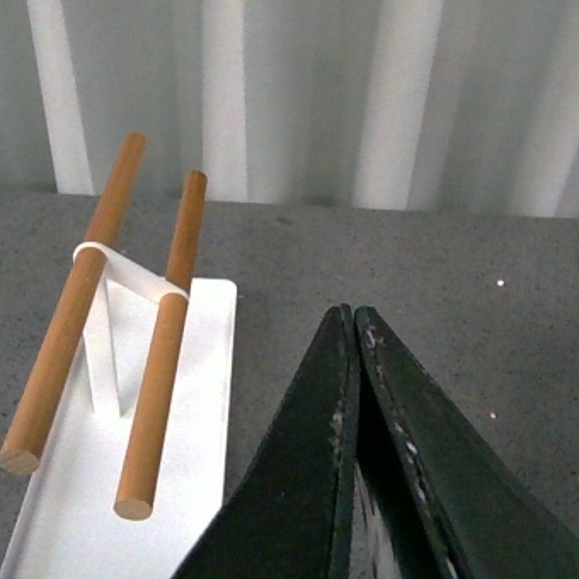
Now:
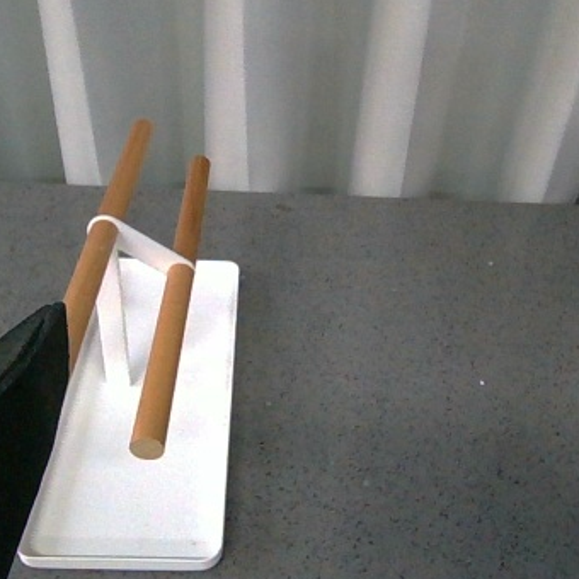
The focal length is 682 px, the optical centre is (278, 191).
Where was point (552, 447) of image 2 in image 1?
[568, 488]
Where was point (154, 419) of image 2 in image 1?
[141, 476]
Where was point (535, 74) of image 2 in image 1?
[549, 83]
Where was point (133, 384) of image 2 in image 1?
[123, 415]
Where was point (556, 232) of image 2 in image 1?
[568, 249]
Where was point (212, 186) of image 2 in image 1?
[209, 198]
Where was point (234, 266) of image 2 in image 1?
[231, 285]
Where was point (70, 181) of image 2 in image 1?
[62, 190]
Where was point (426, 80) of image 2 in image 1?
[435, 90]
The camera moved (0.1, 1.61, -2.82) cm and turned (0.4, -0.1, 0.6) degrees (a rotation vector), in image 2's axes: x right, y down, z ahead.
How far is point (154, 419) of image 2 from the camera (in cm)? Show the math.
In image 1: (141, 476)
Lens distortion: small
With the camera's turn undone = (141, 476) rotated by (-0.4, 0.1, -0.6) degrees = (145, 483)
Shift in y = 483 − 419 = 64 px
Pixels from centre = 483 − 191 = 292 px
Depth = (focal length × move down − pixels from centre × move ahead) ÷ shift = (682 × 1.61 − 292 × (-2.82)) ÷ 64 = (1098.02 − (-823.44)) ÷ 64 = 1921.46 ÷ 64 = 30.0 cm
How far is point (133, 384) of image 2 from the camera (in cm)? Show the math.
In image 1: (123, 415)
Lens distortion: small
With the camera's turn undone = (123, 415) rotated by (-0.4, 0.1, -0.6) degrees = (126, 422)
Shift in y = 422 − 384 = 38 px
Pixels from centre = 422 − 191 = 231 px
Depth = (focal length × move down − pixels from centre × move ahead) ÷ shift = (682 × 1.61 − 231 × (-2.82)) ÷ 38 = (1098.02 − (-651.42)) ÷ 38 = 1749.44 ÷ 38 = 46.0 cm
